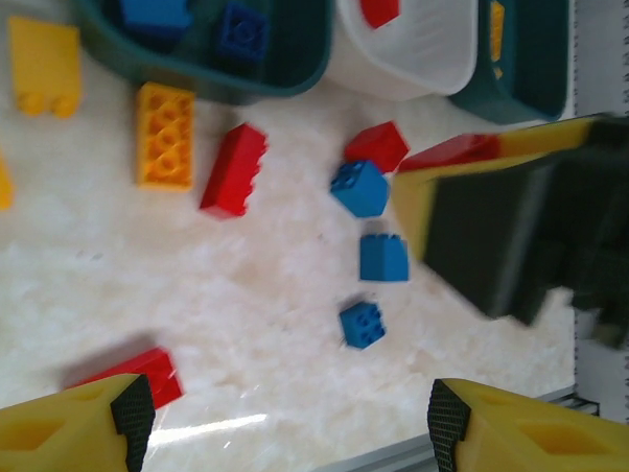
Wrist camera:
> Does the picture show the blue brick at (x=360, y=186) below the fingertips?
No.
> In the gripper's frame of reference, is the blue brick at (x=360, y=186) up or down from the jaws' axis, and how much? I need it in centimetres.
3.1 cm down.
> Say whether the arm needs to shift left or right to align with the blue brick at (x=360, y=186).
Right.
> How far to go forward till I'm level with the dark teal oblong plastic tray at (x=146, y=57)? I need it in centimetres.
~16.2 cm.
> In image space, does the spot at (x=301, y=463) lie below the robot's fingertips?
Yes.
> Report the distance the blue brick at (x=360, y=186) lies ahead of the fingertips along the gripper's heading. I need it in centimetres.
~25.5 cm.
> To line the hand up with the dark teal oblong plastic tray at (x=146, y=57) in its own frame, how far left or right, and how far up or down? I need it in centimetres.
7.5 cm to the left, then 6.7 cm up.
